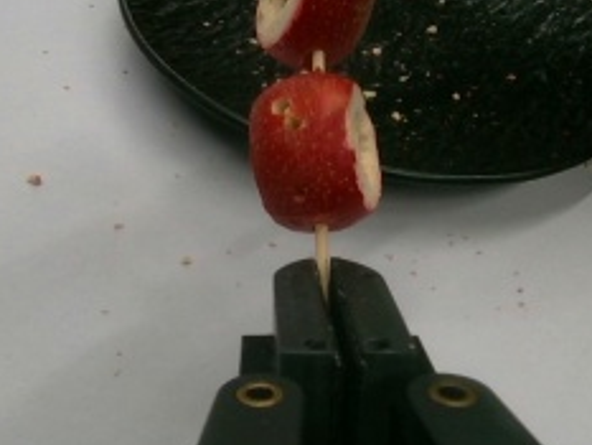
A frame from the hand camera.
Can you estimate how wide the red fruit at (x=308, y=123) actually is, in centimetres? I'd say 2.1 centimetres.
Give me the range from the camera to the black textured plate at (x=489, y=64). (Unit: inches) The camera is 9.0 inches from the black textured plate at (x=489, y=64).
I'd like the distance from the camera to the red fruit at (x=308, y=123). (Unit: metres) I'd say 0.090 metres.
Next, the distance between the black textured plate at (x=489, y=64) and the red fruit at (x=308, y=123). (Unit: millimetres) Just about 175 millimetres.
